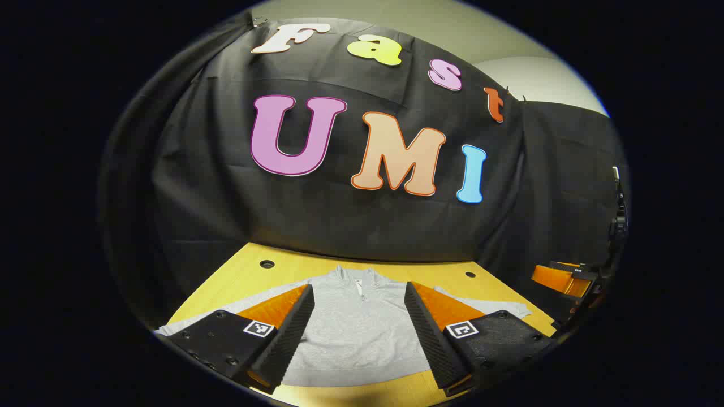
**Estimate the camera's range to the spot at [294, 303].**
Looks like 105 millimetres.

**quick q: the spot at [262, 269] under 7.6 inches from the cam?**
no

